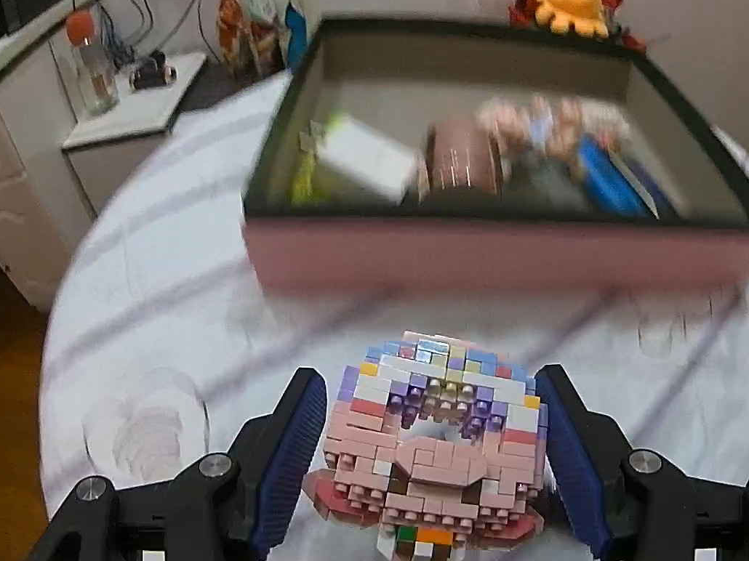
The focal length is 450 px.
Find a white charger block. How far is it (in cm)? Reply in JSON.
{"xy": [364, 164], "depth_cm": 23.2}
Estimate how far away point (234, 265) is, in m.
0.22
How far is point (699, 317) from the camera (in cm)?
22.0
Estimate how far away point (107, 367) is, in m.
0.17
